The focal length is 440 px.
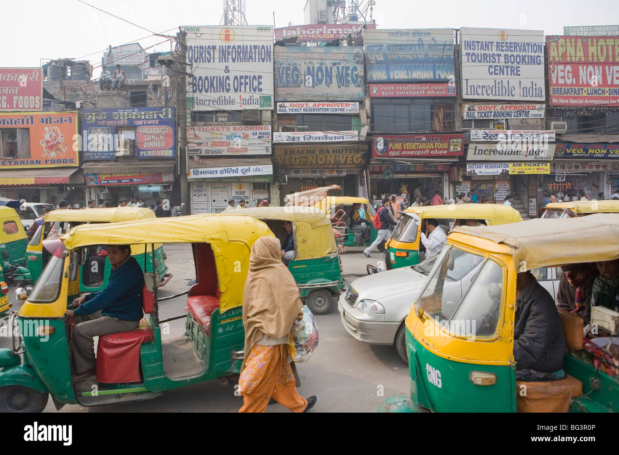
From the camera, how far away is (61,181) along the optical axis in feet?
67.2

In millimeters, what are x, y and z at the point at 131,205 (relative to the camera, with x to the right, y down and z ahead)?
(-7676, -935, 19000)

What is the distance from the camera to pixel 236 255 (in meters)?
4.32

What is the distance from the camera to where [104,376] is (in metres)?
4.06

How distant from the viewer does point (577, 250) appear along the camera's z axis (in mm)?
2902

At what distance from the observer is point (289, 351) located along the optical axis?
12.4 ft

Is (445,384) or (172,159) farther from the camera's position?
(172,159)

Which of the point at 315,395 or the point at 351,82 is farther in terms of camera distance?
the point at 351,82

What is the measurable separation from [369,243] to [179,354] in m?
11.3

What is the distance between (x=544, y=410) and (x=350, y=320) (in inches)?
113

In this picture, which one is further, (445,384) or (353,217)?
(353,217)

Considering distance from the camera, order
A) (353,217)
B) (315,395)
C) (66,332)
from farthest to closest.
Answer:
(353,217) → (315,395) → (66,332)

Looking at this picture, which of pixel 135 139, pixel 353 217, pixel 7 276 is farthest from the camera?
pixel 135 139

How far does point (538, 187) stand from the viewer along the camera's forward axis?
2364 cm

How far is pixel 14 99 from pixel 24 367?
22.8 metres

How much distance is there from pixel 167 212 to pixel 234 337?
16523 mm

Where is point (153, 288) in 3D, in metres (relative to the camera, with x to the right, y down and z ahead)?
(-1.54, 0.60, 4.34)

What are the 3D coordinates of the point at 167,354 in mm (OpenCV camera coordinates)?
(-1544, 1388, 4797)

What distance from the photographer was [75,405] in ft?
15.1

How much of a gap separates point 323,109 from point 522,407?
20.0 m

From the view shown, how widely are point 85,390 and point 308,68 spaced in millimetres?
20286

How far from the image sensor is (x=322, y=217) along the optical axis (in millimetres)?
8062

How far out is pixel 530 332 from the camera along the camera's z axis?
3229 millimetres
